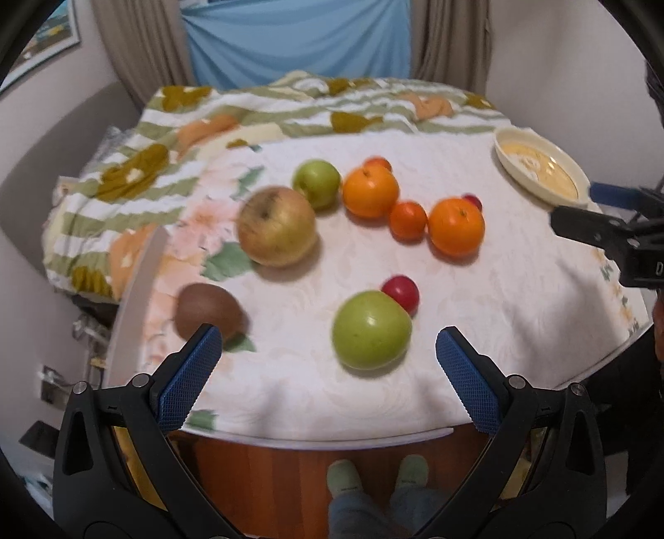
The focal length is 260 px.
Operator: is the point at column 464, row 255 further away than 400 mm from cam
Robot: no
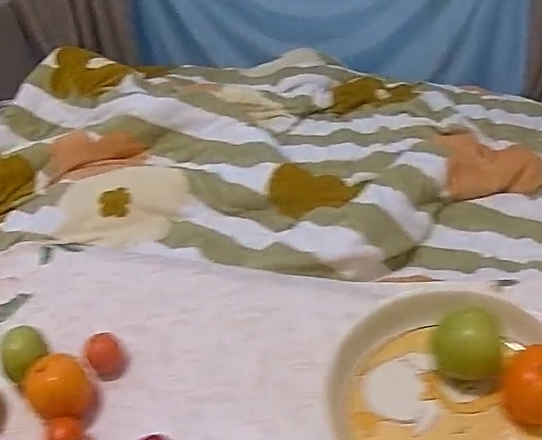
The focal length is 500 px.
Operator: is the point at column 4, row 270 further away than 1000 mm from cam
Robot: no
